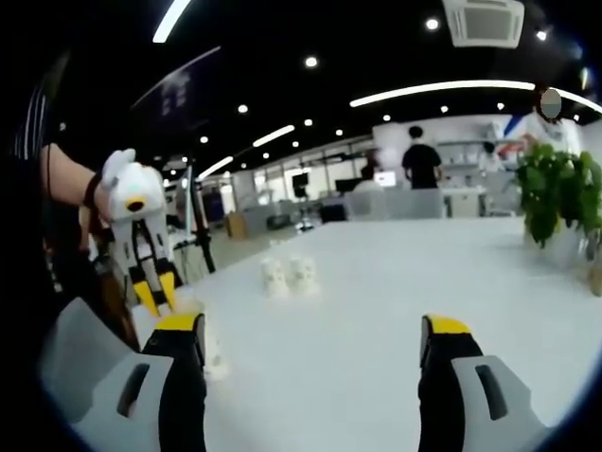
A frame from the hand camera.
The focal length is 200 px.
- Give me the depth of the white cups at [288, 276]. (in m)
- around 0.48 m
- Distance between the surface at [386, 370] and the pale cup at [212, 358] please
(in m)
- around 0.23 m
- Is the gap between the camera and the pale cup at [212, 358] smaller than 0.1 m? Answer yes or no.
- no
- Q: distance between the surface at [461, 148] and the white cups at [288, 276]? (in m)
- around 5.05 m
